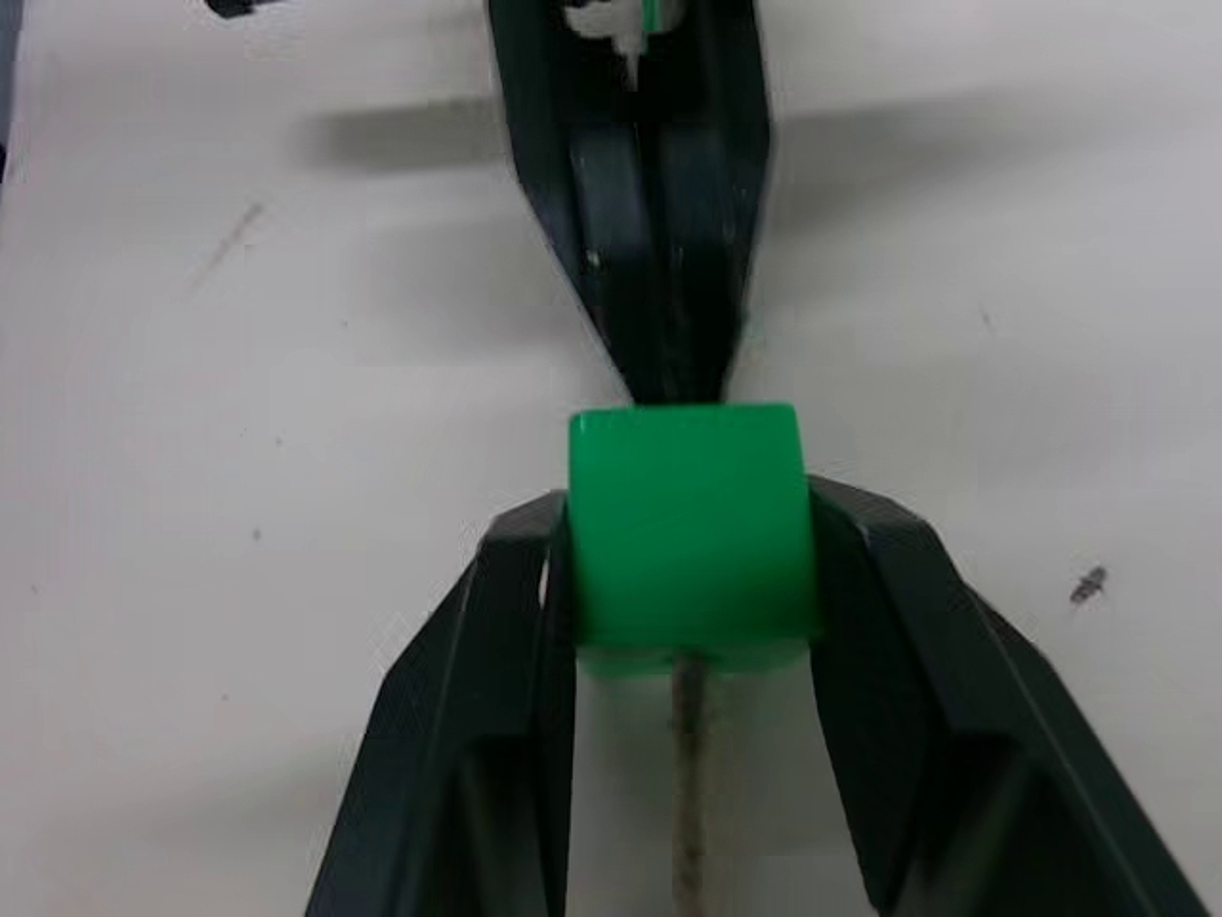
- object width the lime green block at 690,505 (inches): 1
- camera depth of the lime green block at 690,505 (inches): 3
